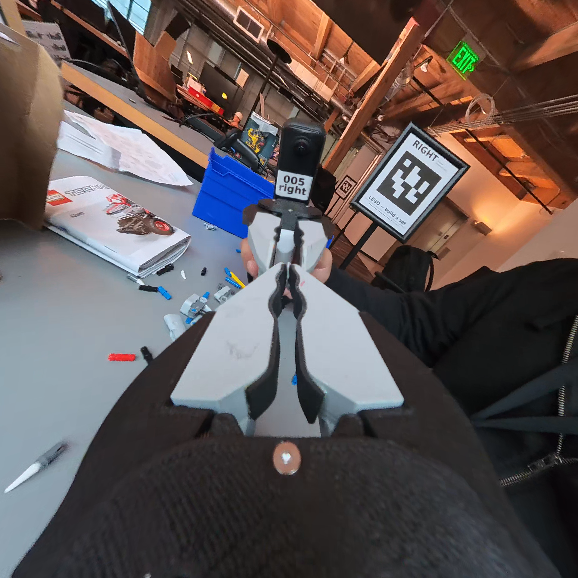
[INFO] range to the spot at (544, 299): 0.309 metres.
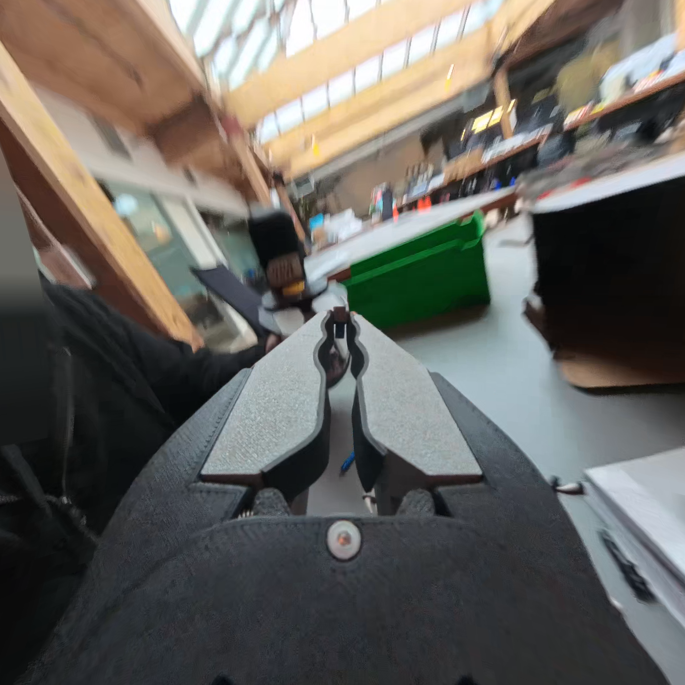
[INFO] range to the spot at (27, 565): 0.225 metres.
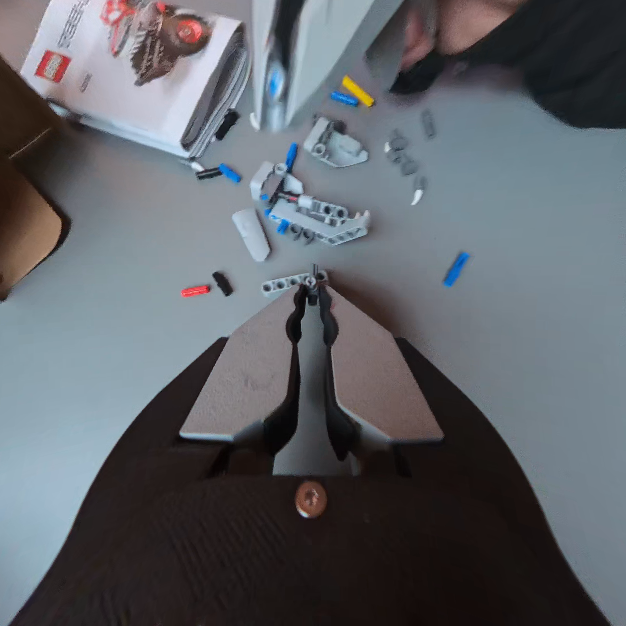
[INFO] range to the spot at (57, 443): 0.142 metres.
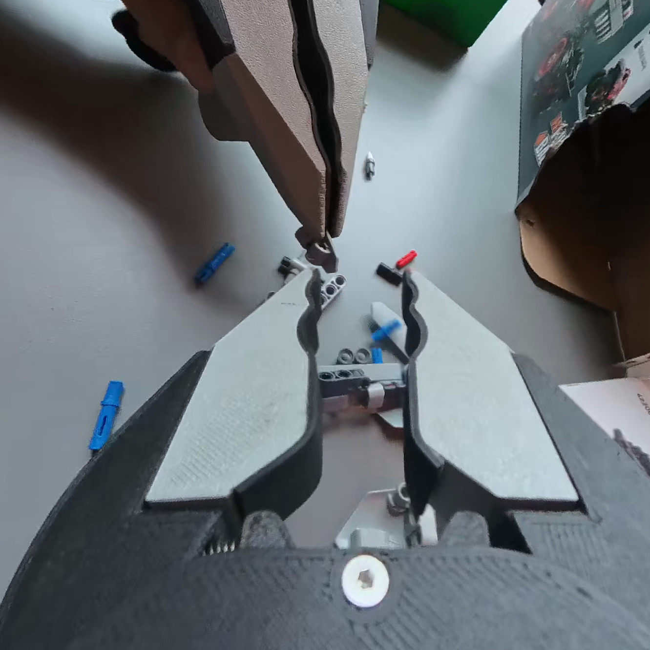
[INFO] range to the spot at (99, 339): 0.162 metres.
